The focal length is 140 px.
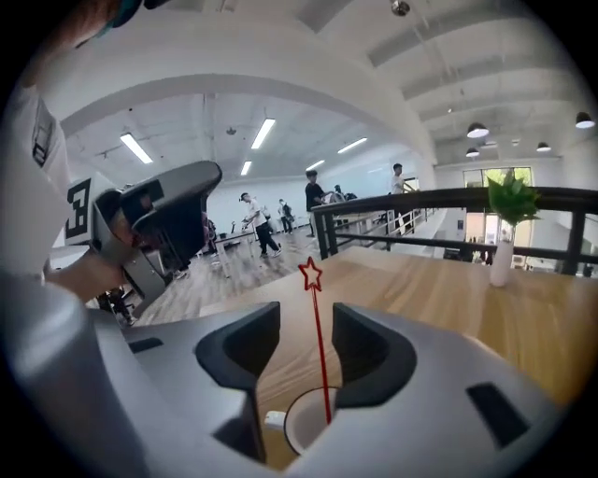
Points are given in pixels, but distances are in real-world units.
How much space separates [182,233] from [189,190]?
0.182 feet

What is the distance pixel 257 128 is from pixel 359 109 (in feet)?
11.040

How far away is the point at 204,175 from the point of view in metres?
0.118

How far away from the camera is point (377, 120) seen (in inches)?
61.76

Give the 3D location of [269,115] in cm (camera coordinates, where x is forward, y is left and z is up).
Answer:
(301.6, 83.4, 317.5)

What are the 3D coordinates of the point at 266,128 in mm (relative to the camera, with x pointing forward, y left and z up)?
(2451, 707, 2202)

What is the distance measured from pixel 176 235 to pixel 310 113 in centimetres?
461.0

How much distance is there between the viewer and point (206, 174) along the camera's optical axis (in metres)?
0.120

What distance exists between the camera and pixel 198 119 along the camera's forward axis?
88.48 inches

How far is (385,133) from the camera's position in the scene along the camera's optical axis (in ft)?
6.393

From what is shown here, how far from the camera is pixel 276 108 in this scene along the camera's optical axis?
280.7 centimetres

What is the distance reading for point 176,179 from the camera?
0.324 feet

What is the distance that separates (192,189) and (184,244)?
0.070 m

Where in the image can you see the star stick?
[318, 336]

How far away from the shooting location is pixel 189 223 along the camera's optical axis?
135 millimetres
